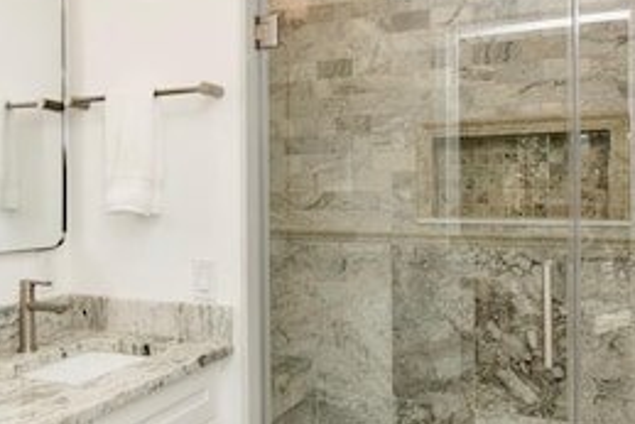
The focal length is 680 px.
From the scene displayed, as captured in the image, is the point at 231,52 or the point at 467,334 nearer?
the point at 231,52

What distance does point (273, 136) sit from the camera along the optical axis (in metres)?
2.07

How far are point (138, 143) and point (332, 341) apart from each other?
96 centimetres

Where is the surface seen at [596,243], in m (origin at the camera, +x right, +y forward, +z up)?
(0.79, 2.20, -0.08)

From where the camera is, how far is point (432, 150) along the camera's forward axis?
7.38 feet

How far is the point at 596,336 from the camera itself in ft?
7.38

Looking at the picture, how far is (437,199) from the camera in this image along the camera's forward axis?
2290 mm

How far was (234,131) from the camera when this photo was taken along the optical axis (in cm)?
190

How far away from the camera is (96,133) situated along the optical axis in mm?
2066

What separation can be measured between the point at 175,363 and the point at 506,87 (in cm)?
130

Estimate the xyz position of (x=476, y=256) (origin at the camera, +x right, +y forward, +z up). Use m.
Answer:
(0.48, 2.32, -0.13)

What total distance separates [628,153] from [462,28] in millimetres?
595

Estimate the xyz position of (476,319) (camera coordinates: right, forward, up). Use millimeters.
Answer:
(489, 2373, -344)

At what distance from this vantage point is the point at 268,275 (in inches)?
81.6

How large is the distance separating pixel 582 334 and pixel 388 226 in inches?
25.1

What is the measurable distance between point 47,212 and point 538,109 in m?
1.52

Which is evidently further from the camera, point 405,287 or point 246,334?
point 405,287

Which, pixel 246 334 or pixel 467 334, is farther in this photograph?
pixel 467 334

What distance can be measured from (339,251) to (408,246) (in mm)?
226

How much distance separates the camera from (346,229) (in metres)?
2.36

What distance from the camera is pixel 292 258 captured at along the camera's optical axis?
221 centimetres
